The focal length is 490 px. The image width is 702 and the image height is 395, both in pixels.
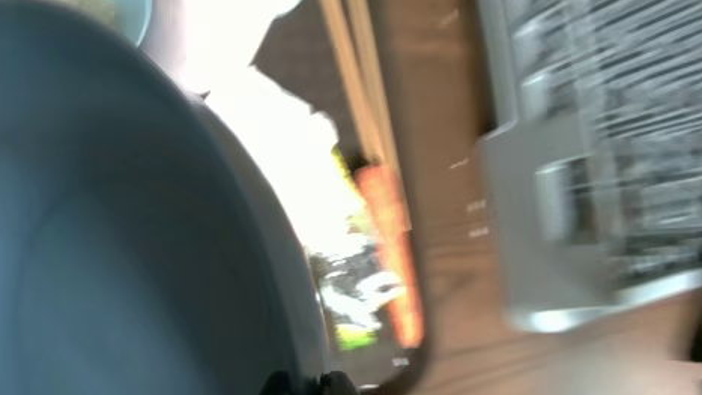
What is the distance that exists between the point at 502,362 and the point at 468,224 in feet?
0.40

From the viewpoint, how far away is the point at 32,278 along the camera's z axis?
13.0cm

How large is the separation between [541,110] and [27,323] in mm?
361

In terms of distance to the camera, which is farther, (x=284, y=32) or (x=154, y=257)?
(x=284, y=32)

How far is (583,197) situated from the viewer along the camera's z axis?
1.190 ft

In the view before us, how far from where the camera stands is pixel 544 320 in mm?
408

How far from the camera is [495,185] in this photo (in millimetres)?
426

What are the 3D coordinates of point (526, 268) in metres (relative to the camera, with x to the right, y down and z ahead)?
(0.142, 0.058, 0.408)

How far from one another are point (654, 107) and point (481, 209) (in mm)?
193

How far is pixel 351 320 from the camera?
1.078ft

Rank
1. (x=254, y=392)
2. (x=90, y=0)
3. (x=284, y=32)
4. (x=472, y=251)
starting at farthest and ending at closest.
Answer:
(x=472, y=251)
(x=284, y=32)
(x=90, y=0)
(x=254, y=392)

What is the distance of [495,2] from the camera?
0.41 meters

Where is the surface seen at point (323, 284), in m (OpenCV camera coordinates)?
(-0.018, 0.058, 0.320)

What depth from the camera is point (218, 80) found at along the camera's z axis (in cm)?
30.2

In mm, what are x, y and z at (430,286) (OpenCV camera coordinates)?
(62, 71, 392)

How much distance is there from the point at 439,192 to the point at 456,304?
92 mm

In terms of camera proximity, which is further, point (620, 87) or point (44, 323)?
point (620, 87)

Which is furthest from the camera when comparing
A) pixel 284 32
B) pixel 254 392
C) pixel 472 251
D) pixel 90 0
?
pixel 472 251

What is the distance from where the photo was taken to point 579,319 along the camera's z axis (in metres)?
0.42

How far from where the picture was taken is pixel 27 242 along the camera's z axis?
129 mm

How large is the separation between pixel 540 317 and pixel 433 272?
9.8 cm

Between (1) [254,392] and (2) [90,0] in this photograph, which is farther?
(2) [90,0]

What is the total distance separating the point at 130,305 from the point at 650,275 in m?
0.38
